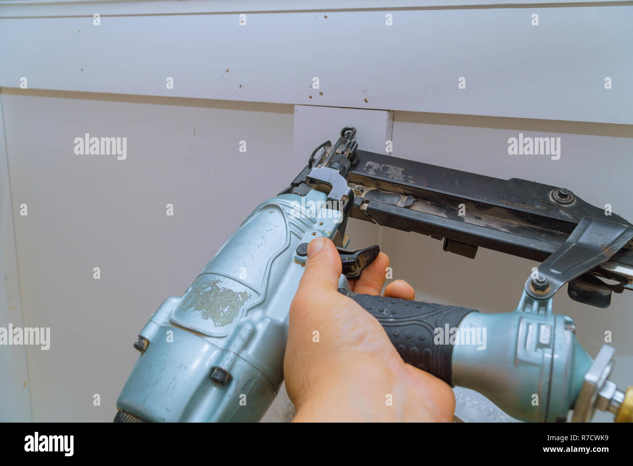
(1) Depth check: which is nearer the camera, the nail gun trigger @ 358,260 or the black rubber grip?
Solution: The black rubber grip.
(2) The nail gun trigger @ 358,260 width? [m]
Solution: 0.017 meters.
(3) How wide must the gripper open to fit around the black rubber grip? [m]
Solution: 0.037 meters.
